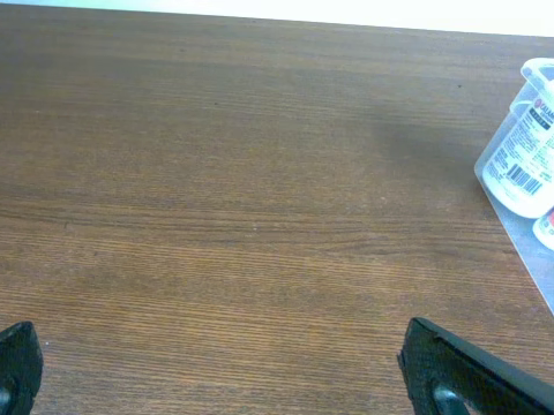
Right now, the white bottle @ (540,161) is 30 centimetres from the gripper tips.
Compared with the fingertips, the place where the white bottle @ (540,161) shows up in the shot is higher.
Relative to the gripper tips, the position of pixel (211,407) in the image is lower.
